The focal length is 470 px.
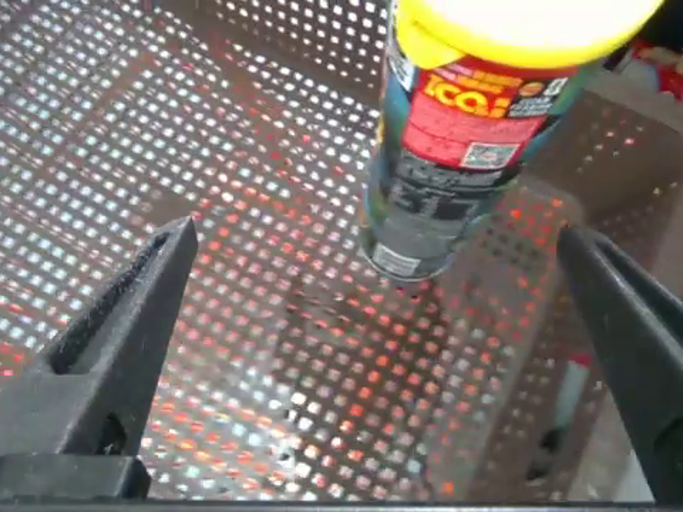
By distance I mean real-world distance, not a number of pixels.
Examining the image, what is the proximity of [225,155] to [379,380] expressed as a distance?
0.618 ft

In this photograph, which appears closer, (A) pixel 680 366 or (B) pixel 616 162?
(A) pixel 680 366

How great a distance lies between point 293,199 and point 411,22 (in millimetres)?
211

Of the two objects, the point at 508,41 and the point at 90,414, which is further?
the point at 508,41

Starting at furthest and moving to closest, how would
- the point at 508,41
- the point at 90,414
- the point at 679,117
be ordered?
the point at 679,117 → the point at 508,41 → the point at 90,414

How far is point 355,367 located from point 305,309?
1.97 inches

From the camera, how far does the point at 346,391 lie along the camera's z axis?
11.70 inches

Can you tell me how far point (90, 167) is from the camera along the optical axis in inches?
13.10

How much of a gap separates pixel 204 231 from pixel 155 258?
0.220 meters

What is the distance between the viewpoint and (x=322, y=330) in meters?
0.308

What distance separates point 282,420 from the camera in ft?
0.956

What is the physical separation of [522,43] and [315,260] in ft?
0.730

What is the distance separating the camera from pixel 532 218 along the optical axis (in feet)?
1.071

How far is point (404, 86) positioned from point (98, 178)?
0.880ft

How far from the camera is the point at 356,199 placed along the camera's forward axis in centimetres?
32.6

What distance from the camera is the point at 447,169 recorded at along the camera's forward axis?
6.30 inches

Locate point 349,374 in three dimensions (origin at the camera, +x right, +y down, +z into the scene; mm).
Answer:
(6, 76, 300)

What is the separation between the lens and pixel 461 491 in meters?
0.276

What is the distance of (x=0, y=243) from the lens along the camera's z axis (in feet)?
1.044

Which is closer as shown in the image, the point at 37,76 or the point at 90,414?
the point at 90,414

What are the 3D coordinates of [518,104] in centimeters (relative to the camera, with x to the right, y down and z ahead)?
(4.8, -4.1, 12.8)

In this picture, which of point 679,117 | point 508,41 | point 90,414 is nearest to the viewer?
point 90,414

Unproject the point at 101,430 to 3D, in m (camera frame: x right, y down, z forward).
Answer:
(-0.040, 0.029, 0.078)
